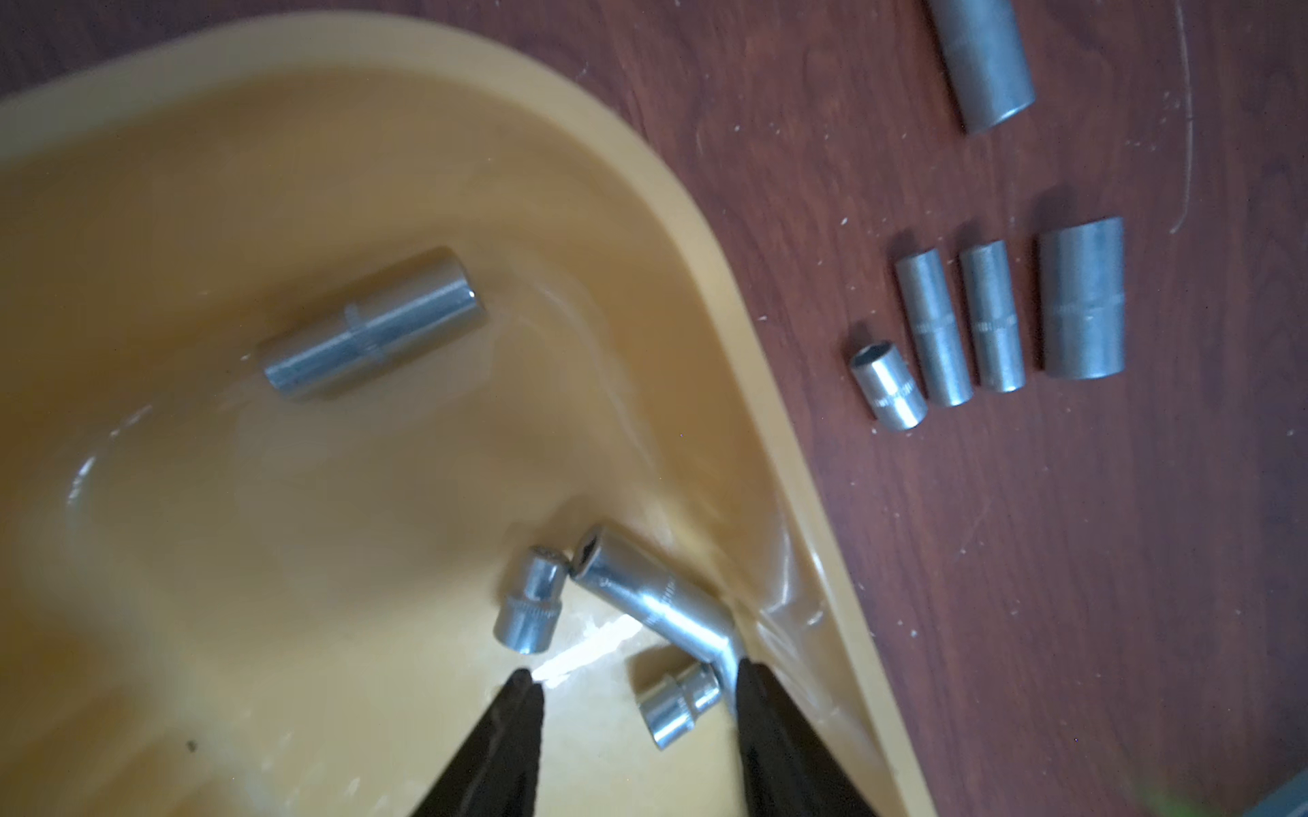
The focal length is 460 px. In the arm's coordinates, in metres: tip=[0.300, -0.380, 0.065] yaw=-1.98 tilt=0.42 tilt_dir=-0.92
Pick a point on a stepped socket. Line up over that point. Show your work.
Stepped socket: pixel (372, 325)
Going straight down, the gripper lands at: (621, 590)
Offset right in the picture ≈ -0.059 m
Offset up in the picture ≈ 0.068 m
Picture right, in the arm's axes = (cos(yaw), sin(yaw)) = (cos(-1.98), sin(-1.98)) = (-0.398, -0.917)
Picture up, in the arm's axes = (-sin(yaw), cos(yaw)) = (0.917, -0.398)
Move = offset right × picture right + offset up × picture up = -0.059 × (-0.398, -0.917) + 0.068 × (0.917, -0.398) = (0.086, 0.027) m
Target = tip + move = (0.300, -0.380) + (0.086, 0.027) = (0.386, -0.353) m
Distance to move = √(0.086² + 0.027²) = 0.090 m
Lined up before the move (within 0.02 m)? 0.090 ≥ 0.02, so no
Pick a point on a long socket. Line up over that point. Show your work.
Long socket: pixel (652, 600)
Going straight down, the gripper lands at: (621, 590)
Offset right in the picture ≈ 0.008 m
Offset up in the picture ≈ -0.004 m
Picture right, in the arm's axes = (cos(yaw), sin(yaw)) = (cos(-1.98), sin(-1.98)) = (-0.398, -0.917)
Picture up, in the arm's axes = (-sin(yaw), cos(yaw)) = (0.917, -0.398)
Move = offset right × picture right + offset up × picture up = 0.008 × (-0.398, -0.917) + (-0.004) × (0.917, -0.398) = (-0.007, -0.006) m
Target = tip + move = (0.300, -0.380) + (-0.007, -0.006) = (0.293, -0.386) m
Distance to move = √((-0.007)² + (-0.006)²) = 0.009 m
Lined up before the move (within 0.02 m)? 0.009 < 0.02, so yes
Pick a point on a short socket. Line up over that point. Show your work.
Short socket: pixel (679, 702)
Going straight down, the gripper lands at: (621, 590)
Offset right in the picture ≈ 0.017 m
Offset up in the picture ≈ -0.035 m
Picture right, in the arm's axes = (cos(yaw), sin(yaw)) = (cos(-1.98), sin(-1.98)) = (-0.398, -0.917)
Picture up, in the arm's axes = (-sin(yaw), cos(yaw)) = (0.917, -0.398)
Move = offset right × picture right + offset up × picture up = 0.017 × (-0.398, -0.917) + (-0.035) × (0.917, -0.398) = (-0.039, -0.002) m
Target = tip + move = (0.300, -0.380) + (-0.039, -0.002) = (0.261, -0.382) m
Distance to move = √((-0.039)² + (-0.002)²) = 0.039 m
Lined up before the move (within 0.02 m)? 0.039 ≥ 0.02, so no
